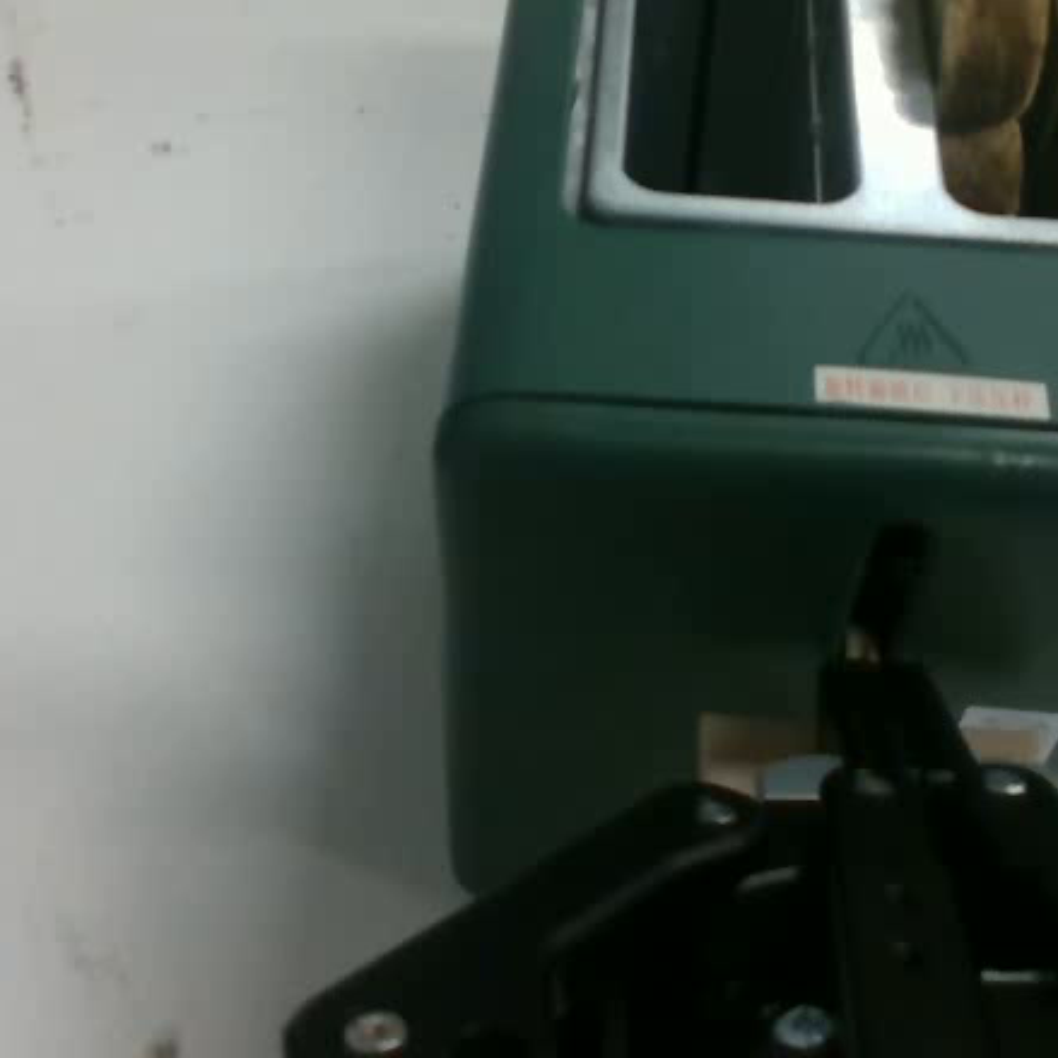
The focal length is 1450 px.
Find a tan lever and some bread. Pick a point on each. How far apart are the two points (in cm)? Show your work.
Tan lever: at (1018, 736), depth ≈ 23.1 cm
Bread: at (982, 22), depth ≈ 23.0 cm
Difference across the image ≈ 11.2 cm
Depth difference = 23.1 - 23.0 = 0.1 cm
Distance = √(difference across the image² + depth difference²) = √(11.2² + 0.1²) = 11.2 cm
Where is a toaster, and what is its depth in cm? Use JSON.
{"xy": [659, 526], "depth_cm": 19.3}
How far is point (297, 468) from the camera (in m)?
0.386
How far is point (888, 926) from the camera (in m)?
0.112
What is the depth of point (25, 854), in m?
0.317
